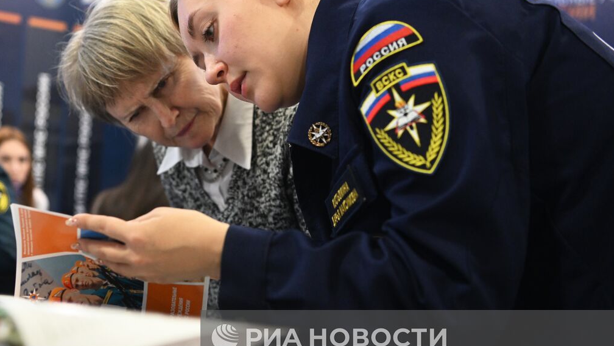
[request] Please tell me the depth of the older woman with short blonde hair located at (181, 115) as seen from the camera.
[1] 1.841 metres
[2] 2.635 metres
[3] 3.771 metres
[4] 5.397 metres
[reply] 1
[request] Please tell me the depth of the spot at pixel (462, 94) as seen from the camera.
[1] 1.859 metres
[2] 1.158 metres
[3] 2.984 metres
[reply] 2
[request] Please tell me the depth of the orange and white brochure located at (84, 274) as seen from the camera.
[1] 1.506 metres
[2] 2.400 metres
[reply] 1
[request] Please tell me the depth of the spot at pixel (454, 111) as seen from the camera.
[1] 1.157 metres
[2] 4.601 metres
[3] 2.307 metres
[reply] 1
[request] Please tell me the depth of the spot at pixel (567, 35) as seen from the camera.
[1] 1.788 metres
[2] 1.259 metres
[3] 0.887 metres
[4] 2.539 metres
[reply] 2
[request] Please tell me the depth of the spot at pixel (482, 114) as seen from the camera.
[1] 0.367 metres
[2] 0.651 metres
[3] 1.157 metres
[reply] 3
